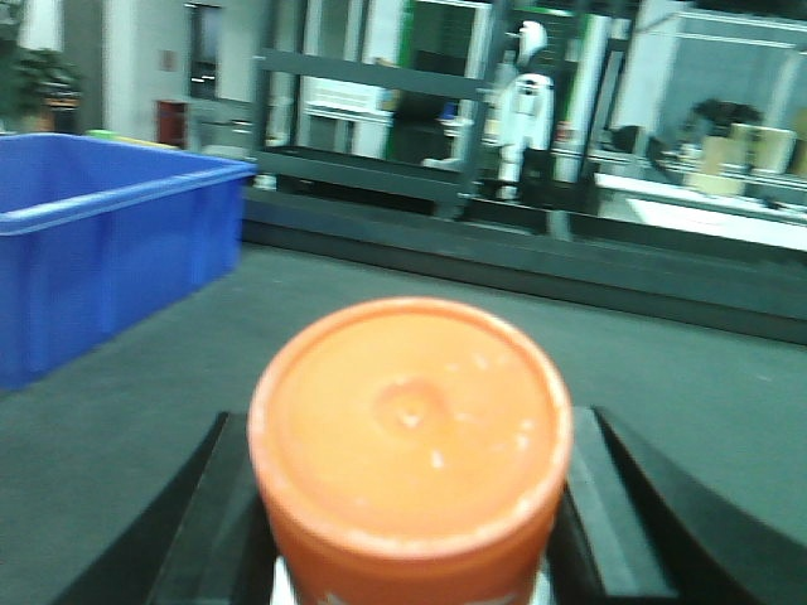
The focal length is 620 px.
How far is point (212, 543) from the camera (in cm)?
8.0
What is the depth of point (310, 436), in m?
0.087
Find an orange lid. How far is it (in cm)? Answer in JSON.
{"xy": [410, 419], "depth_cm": 9.0}
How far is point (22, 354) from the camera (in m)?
0.587
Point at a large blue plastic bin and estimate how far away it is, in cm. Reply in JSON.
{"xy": [116, 230], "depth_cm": 67.9}
